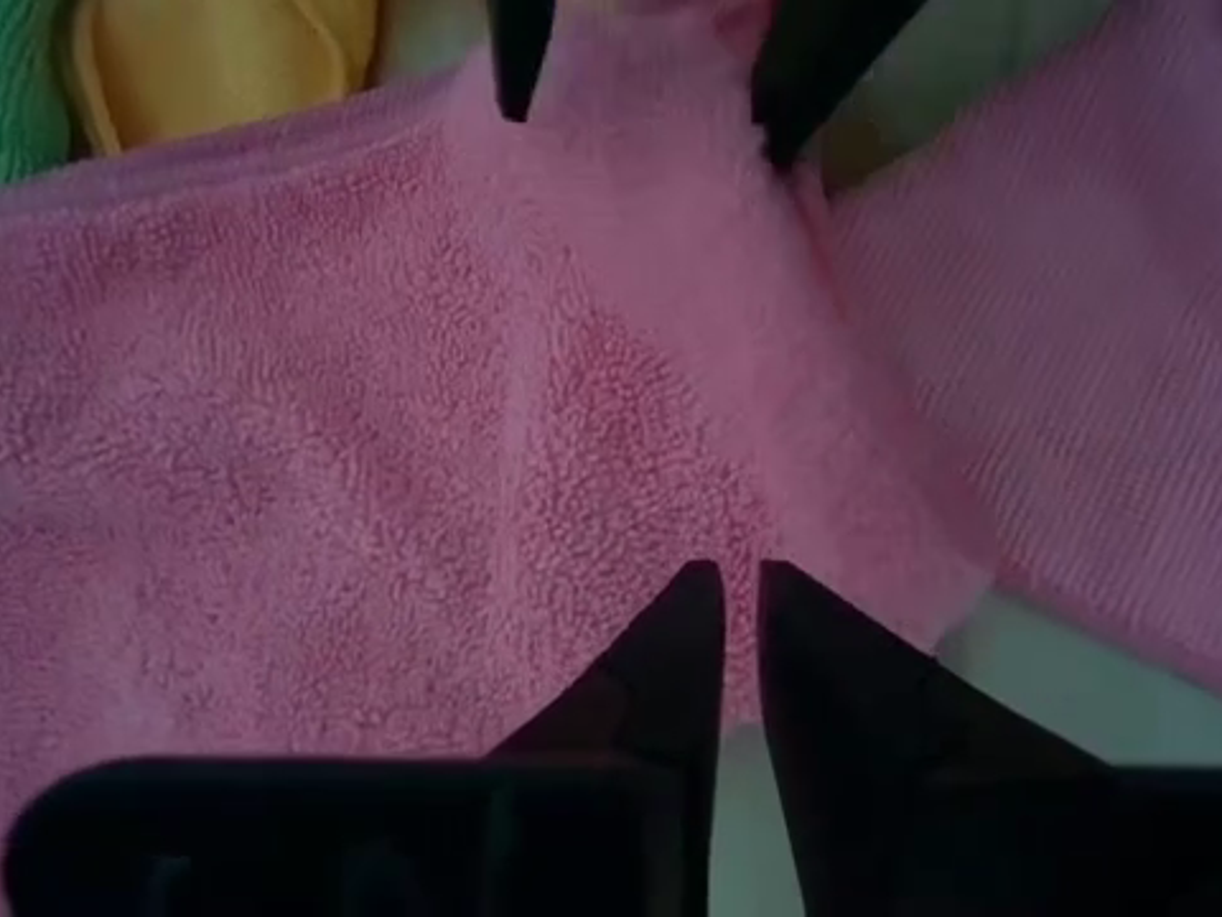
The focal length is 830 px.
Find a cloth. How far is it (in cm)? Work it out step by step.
Position in the image: (192, 67)
Opposite edges: (75, 76), (365, 76)
Size in pixels = 365 - 75 = 290 px
Real size ≈ 5.9 cm
Distance from the camera = focal length × real size / size in pixels = 830 × 5.9 / 290 = 16.9 cm
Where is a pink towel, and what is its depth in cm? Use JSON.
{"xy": [339, 383], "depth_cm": 15.9}
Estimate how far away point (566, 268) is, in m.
0.150
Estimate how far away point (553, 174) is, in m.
0.152
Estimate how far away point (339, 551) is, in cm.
15.2
